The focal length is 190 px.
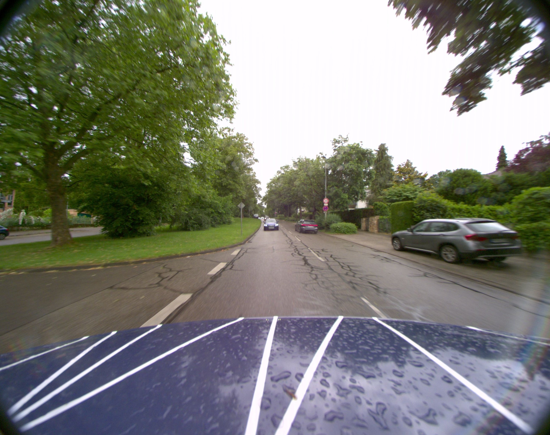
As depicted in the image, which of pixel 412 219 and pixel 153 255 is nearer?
pixel 153 255

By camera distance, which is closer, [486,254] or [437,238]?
[486,254]

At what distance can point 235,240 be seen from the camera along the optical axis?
12.6 meters

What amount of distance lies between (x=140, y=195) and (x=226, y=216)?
14.5 m

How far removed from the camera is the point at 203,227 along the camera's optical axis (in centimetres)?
2191

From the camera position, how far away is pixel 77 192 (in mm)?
20539

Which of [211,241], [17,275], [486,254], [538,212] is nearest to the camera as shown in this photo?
[486,254]

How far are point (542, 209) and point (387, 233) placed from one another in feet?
32.3

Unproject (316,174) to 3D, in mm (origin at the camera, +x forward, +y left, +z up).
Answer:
(22412, -4692, 5172)

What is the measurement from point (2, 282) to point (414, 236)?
1437 centimetres

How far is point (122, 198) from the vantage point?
13.0 meters

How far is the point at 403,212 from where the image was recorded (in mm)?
13556

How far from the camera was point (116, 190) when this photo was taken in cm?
1313

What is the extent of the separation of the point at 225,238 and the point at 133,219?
22.5 ft

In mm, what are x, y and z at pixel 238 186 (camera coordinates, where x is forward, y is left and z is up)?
(35028, 6861, 6074)

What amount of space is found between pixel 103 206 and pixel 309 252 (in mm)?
14086

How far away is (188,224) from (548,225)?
24396 millimetres

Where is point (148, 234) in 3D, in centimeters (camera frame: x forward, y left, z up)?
(1636, 1084, -126)

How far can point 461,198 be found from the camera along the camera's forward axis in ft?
44.3

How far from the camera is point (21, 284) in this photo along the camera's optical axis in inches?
215

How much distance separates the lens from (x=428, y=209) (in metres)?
12.7

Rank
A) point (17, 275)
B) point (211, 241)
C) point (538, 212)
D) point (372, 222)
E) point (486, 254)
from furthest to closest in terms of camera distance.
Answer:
1. point (372, 222)
2. point (211, 241)
3. point (538, 212)
4. point (17, 275)
5. point (486, 254)

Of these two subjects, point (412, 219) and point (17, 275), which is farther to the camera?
point (412, 219)
